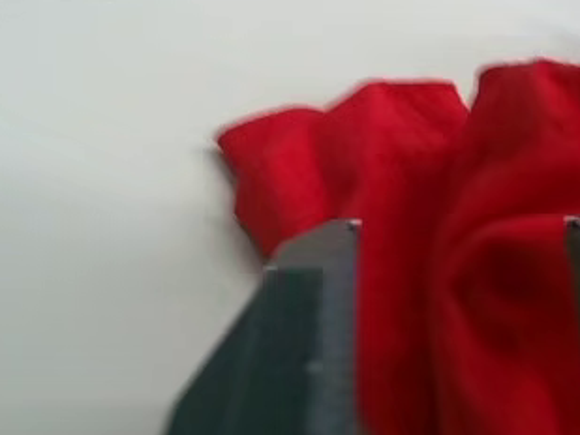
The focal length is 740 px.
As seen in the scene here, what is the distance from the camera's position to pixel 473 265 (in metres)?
0.117

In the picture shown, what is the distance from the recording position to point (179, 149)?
175 mm

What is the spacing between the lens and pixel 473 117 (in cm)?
14.2

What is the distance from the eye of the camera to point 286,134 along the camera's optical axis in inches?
6.59

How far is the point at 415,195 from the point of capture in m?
0.149

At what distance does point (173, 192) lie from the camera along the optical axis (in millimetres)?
166

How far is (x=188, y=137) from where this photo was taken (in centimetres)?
17.9

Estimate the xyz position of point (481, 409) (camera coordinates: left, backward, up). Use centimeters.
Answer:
(-2.9, -10.9, -2.9)

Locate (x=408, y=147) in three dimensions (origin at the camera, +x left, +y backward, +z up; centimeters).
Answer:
(-2.6, -15.8, 1.5)

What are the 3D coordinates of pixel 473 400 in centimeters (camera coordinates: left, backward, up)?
(-2.8, -11.0, -2.7)

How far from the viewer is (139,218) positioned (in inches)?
6.19

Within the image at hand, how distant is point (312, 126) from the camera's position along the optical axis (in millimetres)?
171
